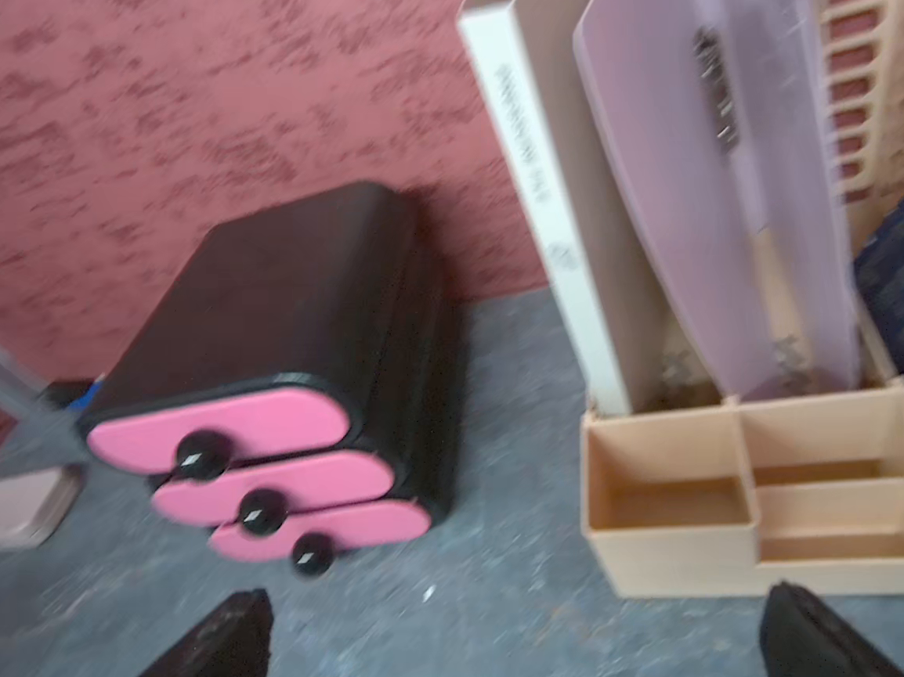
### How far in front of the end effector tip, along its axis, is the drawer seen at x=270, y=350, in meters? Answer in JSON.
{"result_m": 0.207}

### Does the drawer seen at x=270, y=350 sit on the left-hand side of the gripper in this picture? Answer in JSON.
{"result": true}

